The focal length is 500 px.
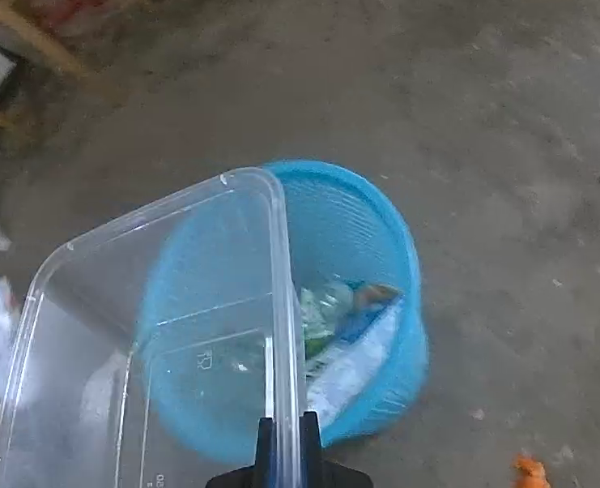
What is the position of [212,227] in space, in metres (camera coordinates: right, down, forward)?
(-0.029, -0.006, 0.162)

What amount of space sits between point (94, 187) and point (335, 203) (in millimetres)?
692

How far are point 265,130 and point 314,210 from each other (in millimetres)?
367

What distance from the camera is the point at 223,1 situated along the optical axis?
3.388 ft

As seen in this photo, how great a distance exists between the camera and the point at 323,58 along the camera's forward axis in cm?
78.5

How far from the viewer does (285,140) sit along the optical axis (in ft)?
2.439

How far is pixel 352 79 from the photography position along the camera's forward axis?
0.736 m

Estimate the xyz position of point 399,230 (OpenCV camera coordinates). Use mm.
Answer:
(71, -10, 353)

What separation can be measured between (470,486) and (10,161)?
1.389 meters

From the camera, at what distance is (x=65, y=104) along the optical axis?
3.967ft

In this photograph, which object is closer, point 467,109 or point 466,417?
point 466,417

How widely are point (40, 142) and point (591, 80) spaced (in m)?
1.249

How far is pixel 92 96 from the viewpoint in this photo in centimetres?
114.0

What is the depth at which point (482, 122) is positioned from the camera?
1.972ft

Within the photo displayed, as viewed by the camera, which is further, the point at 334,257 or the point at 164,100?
the point at 164,100

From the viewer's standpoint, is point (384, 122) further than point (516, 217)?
Yes

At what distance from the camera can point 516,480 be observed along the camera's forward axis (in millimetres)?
412

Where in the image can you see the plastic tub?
(62,393)
